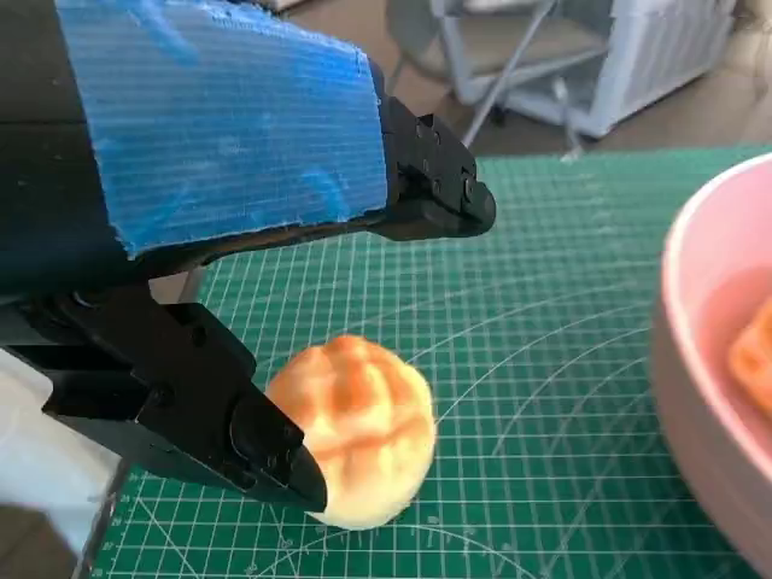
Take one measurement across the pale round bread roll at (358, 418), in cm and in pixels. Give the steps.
Actual span ~ 7.5 cm
Endpoints: (330, 343), (395, 515)
Span in pixels = sqrt((395 - 330)**2 + (515 - 343)**2) = 184 px
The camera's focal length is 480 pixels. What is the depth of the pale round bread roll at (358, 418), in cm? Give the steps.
Depth = focal length * actual span / span in pixels = 480 * 7.5 / 184 = 19.6 cm
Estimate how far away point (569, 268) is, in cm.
28.9
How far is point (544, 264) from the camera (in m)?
0.292
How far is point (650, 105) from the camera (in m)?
1.537
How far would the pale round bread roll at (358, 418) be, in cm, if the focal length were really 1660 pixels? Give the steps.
Depth = focal length * actual span / span in pixels = 1660 * 7.5 / 184 = 67.7 cm
